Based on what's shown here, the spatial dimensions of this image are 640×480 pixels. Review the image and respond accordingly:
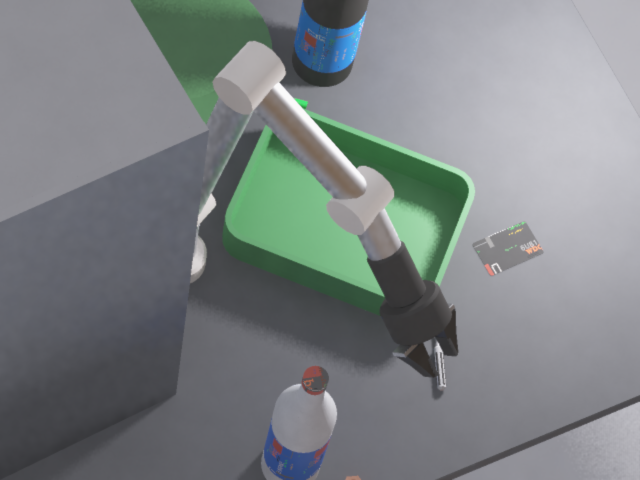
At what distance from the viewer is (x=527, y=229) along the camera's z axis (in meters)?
2.69

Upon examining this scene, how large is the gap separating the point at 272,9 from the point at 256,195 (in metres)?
0.30

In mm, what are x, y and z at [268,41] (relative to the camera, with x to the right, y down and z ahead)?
(-73, -282, 2756)

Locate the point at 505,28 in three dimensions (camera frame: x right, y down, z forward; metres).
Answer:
(0.271, -0.309, 2.832)

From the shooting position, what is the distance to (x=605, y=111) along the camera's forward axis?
109.84 inches

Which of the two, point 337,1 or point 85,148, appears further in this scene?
point 337,1

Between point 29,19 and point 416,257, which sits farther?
point 416,257

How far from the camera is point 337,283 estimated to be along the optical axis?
2573 millimetres

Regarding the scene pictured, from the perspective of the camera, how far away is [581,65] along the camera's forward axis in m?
2.82

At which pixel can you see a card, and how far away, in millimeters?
(507, 248), 2675 millimeters

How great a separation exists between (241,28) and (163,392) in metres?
0.57

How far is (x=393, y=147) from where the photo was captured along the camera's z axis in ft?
8.71

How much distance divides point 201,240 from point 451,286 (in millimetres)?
346

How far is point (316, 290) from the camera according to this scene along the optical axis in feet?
8.58

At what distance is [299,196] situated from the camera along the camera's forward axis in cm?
267.2

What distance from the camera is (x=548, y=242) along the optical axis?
268.7 centimetres

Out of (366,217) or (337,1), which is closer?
(366,217)

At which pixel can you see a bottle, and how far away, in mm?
(300, 429), 2309 mm

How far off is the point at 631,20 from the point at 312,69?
4.535 ft
